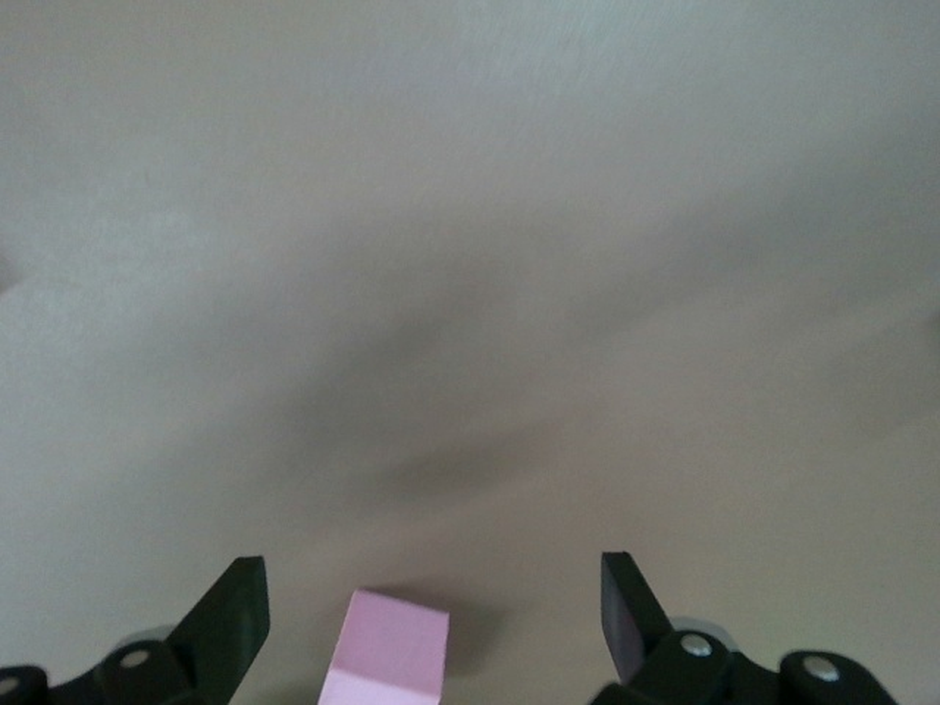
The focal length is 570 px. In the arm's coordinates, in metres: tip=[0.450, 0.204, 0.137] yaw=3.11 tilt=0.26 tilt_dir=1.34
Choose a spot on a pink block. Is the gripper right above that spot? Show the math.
Pink block: pixel (389, 652)
Where the gripper would land: (464, 371)
Error right in the picture ≈ -0.043 m
Error up in the picture ≈ -0.158 m
Picture right, in the arm's axes = (cos(yaw), sin(yaw)) = (cos(3.11), sin(3.11)) = (-1.000, 0.032)
Picture up, in the arm's axes = (-sin(yaw), cos(yaw)) = (-0.032, -1.000)
Move = error right × picture right + error up × picture up = -0.043 × (-1.000, 0.032) + (-0.158) × (-0.032, -1.000) = (0.048, 0.157) m
Target = tip + move = (0.450, 0.204) + (0.048, 0.157) = (0.498, 0.361) m
Length of the move = √(0.048² + 0.157²) = 0.164 m
Lined up (within 0.02 m)? 0.164 ≥ 0.02, so no
